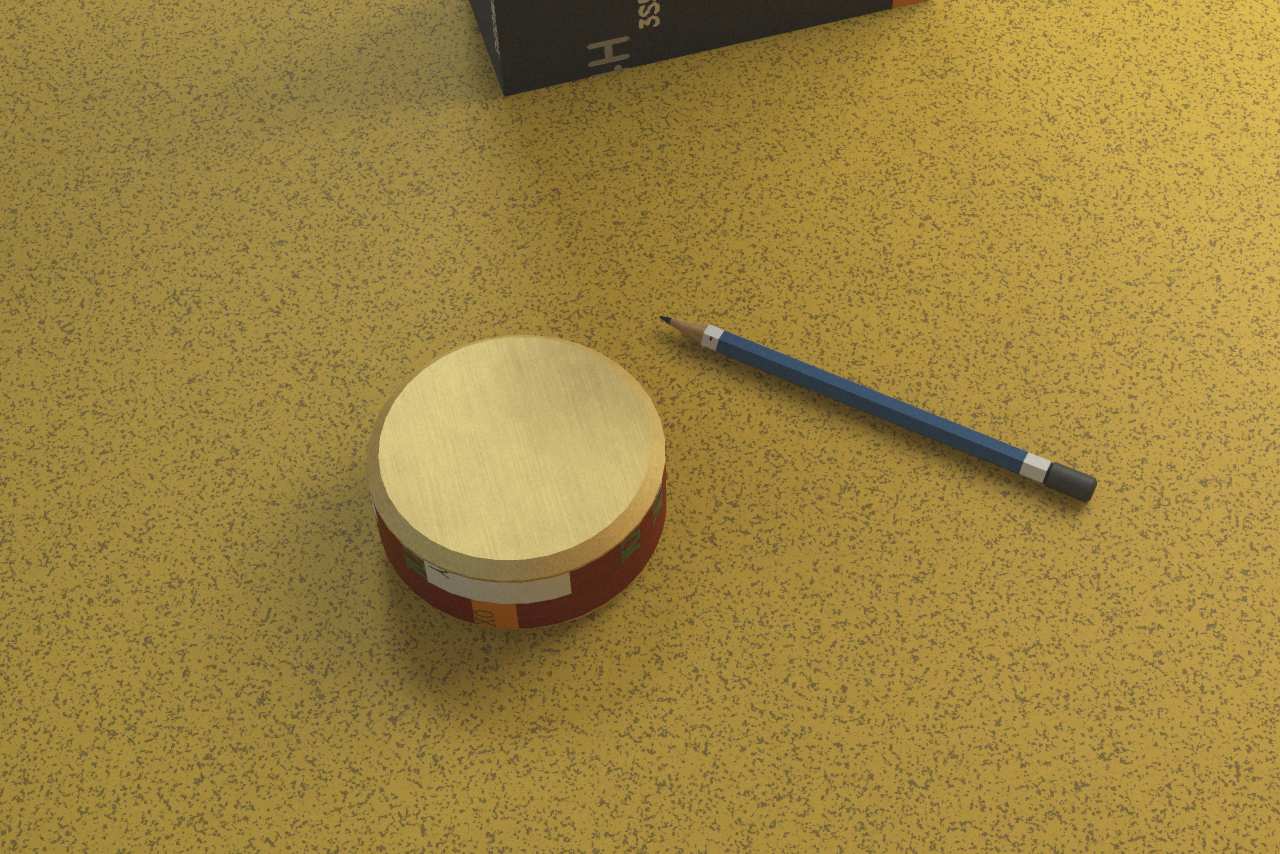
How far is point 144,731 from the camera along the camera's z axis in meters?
0.56

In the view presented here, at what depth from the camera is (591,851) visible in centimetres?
53.3

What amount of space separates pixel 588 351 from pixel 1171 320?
0.19 m

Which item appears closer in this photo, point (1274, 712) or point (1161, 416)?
point (1274, 712)

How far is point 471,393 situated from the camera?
57.9 cm

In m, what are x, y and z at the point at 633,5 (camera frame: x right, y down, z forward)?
(-0.002, -0.142, 0.680)

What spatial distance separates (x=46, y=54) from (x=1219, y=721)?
45.6 centimetres

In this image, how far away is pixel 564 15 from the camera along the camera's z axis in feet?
2.21

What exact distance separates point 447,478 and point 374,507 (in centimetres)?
2.3

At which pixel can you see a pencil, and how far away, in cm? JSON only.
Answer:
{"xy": [891, 409], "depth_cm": 60.7}

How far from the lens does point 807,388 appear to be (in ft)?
2.03

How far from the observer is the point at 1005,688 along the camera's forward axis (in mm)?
559

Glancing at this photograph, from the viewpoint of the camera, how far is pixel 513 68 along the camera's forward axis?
687mm

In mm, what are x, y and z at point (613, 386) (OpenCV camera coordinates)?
(-8, -12, 579)

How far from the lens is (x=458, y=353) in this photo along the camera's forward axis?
58.7 cm

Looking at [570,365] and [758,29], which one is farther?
[758,29]

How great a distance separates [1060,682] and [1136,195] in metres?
0.19

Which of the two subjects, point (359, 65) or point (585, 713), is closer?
point (585, 713)
